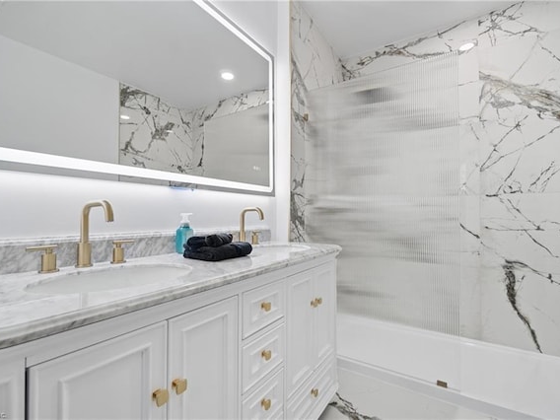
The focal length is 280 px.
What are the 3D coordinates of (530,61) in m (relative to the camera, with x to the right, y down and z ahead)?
(1.81, -1.07, 1.99)

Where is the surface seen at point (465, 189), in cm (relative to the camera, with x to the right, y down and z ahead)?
(145, -16, 217)

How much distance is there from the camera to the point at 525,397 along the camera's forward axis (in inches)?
57.7

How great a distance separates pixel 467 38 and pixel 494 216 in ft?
4.75

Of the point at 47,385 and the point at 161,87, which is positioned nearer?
the point at 47,385

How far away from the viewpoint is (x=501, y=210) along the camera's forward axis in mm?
2060

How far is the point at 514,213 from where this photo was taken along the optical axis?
202cm

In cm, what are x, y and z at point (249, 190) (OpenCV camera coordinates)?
(-18, -12, 177)

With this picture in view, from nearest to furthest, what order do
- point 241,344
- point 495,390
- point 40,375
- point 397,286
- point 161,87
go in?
point 40,375
point 241,344
point 161,87
point 495,390
point 397,286

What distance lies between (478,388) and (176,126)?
2092mm

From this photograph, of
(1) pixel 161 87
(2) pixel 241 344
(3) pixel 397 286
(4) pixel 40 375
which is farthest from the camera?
(3) pixel 397 286

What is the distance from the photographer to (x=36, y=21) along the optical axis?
0.91 metres

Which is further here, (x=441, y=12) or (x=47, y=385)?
(x=441, y=12)

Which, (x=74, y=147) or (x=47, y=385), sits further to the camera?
(x=74, y=147)

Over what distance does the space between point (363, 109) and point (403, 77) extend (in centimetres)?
32

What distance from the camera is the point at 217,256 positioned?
40.4 inches

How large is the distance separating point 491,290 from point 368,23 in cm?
233

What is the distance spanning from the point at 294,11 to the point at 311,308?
2.08 metres

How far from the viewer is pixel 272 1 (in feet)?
6.60

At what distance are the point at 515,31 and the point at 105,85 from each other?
2.74 m

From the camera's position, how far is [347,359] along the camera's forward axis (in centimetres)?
176

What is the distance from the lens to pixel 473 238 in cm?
214

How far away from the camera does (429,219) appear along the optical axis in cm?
177
